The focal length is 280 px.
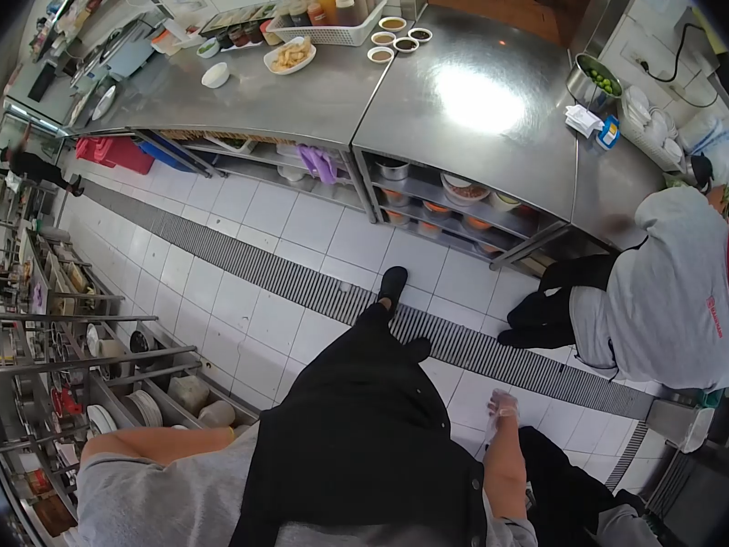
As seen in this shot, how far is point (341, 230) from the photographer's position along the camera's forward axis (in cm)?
153.5

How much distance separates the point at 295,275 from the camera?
156.8 cm

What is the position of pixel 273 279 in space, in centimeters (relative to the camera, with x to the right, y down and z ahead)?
(-52.4, 3.1, 155.6)

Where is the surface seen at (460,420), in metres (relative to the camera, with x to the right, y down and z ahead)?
(0.515, 0.781, 1.284)

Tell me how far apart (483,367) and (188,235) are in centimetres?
206.5

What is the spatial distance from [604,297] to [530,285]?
87.1cm

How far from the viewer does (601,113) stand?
0.533m

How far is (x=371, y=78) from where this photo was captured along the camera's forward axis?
641mm

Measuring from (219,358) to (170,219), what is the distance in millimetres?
1118

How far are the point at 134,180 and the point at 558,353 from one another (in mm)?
3514

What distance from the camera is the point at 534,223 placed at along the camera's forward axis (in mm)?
748

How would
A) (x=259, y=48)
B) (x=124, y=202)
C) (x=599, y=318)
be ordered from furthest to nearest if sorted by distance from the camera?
(x=124, y=202)
(x=259, y=48)
(x=599, y=318)

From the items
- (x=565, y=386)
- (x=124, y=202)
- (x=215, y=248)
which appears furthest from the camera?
(x=124, y=202)

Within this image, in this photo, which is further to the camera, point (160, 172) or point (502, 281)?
point (160, 172)

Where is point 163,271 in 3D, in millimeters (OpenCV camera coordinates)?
(-1515, -20, 1727)

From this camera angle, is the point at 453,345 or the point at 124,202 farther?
the point at 124,202

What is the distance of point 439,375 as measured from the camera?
1353mm

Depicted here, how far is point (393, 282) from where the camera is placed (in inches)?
56.04

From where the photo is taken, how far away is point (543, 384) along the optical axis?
1.271 metres

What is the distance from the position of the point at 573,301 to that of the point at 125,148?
3256 millimetres

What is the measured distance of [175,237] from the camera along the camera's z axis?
1.729m

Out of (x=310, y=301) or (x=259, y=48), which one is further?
(x=310, y=301)

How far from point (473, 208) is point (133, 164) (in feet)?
9.010
